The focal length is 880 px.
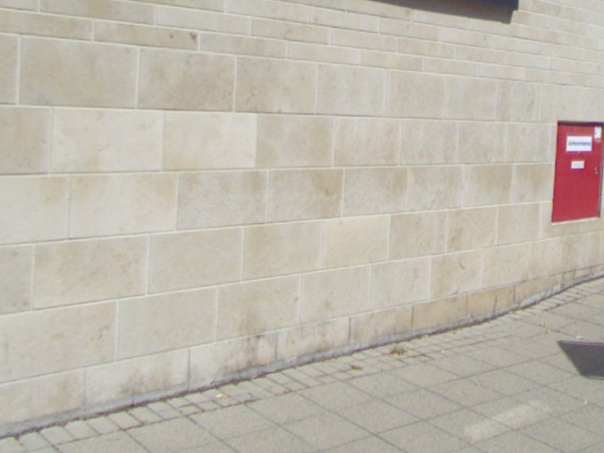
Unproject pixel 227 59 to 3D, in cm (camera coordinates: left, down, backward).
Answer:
(35, -77, -420)

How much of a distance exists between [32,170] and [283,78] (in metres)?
1.36

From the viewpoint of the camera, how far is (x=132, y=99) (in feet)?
12.9

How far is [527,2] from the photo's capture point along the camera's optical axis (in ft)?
18.9

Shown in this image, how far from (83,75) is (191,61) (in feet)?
1.73

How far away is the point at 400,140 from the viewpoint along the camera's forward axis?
5.09 meters

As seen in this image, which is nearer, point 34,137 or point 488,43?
point 34,137

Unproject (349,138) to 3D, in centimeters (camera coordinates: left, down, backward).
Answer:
(-27, -47, -483)

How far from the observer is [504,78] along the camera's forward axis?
569 centimetres

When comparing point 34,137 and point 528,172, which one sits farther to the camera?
point 528,172

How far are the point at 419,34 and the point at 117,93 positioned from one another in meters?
1.99

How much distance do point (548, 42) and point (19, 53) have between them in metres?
3.79

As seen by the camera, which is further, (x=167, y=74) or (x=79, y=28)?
(x=167, y=74)

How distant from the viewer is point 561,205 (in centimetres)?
638

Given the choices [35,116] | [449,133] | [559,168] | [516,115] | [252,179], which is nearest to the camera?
[35,116]

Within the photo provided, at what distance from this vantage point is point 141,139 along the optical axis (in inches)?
157

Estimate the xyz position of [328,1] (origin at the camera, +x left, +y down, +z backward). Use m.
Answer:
(-0.14, -1.14, -4.58)

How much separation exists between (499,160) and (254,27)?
2.19m

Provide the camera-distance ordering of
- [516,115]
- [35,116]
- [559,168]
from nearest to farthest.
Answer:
[35,116] → [516,115] → [559,168]

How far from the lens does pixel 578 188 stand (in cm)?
653

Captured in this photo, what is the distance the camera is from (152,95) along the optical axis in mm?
3969

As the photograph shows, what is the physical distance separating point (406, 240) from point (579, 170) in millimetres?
1992

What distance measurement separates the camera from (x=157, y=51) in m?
3.96
